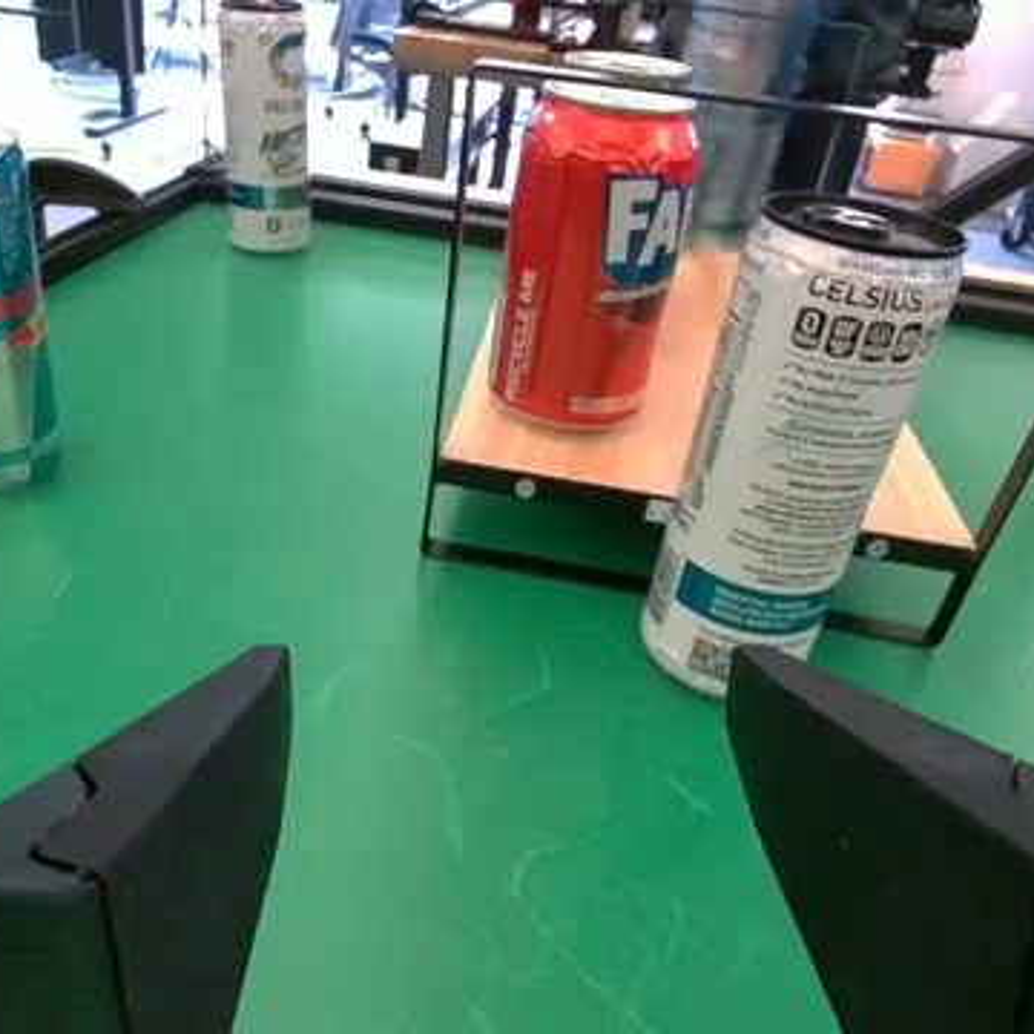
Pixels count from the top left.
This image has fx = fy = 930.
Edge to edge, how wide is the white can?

5.4 cm

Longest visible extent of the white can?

15.9 cm

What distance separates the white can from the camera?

25.8 cm

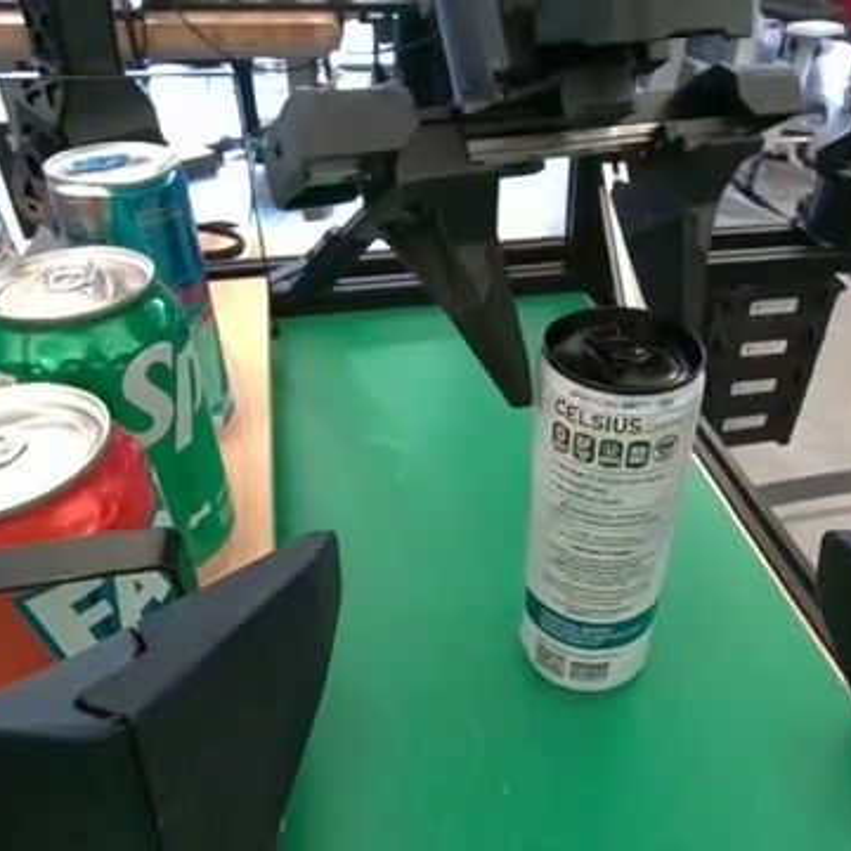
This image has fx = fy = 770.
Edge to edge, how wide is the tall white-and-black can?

5.5 cm

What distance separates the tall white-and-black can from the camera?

27.0 cm

